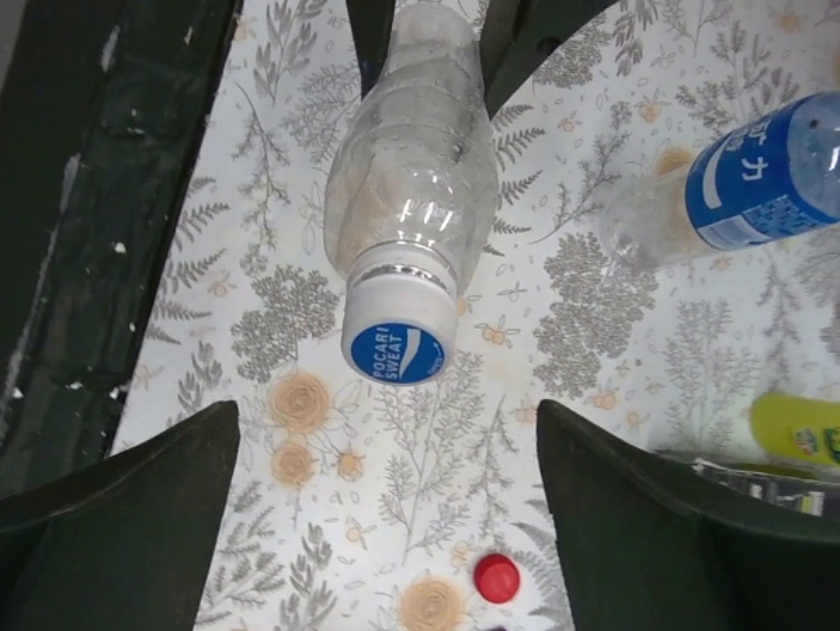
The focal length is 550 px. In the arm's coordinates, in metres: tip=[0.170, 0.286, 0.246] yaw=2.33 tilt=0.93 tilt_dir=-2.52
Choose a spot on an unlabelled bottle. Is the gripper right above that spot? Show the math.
Unlabelled bottle: pixel (410, 193)
Spot straight below the gripper: (329, 385)
Offset right in the picture: about 0.008 m
Offset up in the picture: about 0.062 m
Picture right, in the arm's axes = (cos(yaw), sin(yaw)) = (cos(2.33), sin(2.33)) = (-0.688, 0.725)
Picture up, in the arm's axes = (-sin(yaw), cos(yaw)) = (-0.725, -0.688)
Move = offset right * picture right + offset up * picture up = 0.008 * (-0.688, 0.725) + 0.062 * (-0.725, -0.688) = (-0.050, -0.037) m
Goal = tip + move = (0.170, 0.286) + (-0.050, -0.037) = (0.120, 0.249) m
Length of the move = sqrt((-0.050)^2 + (-0.037)^2) = 0.062 m
Lined up (within 0.02 m)? 0.062 >= 0.02, so no
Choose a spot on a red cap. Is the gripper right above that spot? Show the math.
Red cap: pixel (497, 579)
Spot straight below the gripper: (329, 385)
Offset right in the picture: about 0.115 m
Offset up in the picture: about -0.136 m
Picture right, in the arm's axes = (cos(yaw), sin(yaw)) = (cos(2.33), sin(2.33)) = (-0.688, 0.725)
Picture up, in the arm's axes = (-sin(yaw), cos(yaw)) = (-0.725, -0.688)
Move = offset right * picture right + offset up * picture up = 0.115 * (-0.688, 0.725) + (-0.136) * (-0.725, -0.688) = (0.019, 0.177) m
Goal = tip + move = (0.170, 0.286) + (0.019, 0.177) = (0.189, 0.463) m
Length of the move = sqrt(0.019^2 + 0.177^2) = 0.178 m
Lined up (within 0.02 m)? 0.178 >= 0.02, so no
